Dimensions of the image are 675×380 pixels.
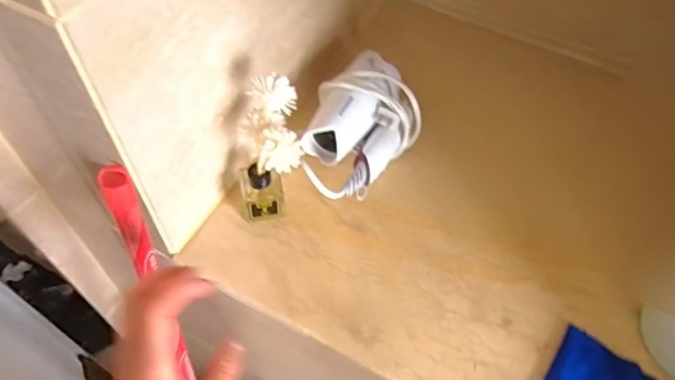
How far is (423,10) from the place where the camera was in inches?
27.77

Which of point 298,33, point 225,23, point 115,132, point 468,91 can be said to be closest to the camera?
point 115,132

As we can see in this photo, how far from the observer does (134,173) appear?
15.43 inches

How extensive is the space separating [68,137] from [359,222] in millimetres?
323

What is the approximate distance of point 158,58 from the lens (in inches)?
14.21

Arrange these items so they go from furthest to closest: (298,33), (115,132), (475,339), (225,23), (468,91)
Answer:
(468,91)
(298,33)
(475,339)
(225,23)
(115,132)

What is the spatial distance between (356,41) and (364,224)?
26.9 cm

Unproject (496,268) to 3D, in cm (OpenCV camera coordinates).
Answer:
(16.0, 7.9, 50.5)

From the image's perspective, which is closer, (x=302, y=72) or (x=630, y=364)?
(x=630, y=364)

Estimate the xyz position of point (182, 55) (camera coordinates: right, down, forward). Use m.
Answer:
(-0.117, -0.101, 0.382)

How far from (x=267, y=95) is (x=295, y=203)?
14.6 centimetres

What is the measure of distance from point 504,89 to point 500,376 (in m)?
0.37

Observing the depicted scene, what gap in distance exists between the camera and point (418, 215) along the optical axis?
1.758 ft

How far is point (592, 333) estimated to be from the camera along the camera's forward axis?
0.48 meters

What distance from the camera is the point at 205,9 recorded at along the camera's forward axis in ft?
1.25

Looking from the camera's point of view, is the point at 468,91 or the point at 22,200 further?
the point at 468,91

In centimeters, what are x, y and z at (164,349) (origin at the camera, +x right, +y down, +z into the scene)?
(-10.9, 10.0, 32.1)

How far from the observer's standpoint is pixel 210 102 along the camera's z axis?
44.1 cm

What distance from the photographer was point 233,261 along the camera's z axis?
496 millimetres

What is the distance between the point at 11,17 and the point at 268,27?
0.702 feet

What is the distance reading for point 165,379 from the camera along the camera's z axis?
0.32m

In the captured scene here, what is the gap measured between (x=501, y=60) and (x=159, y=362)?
22.11 inches
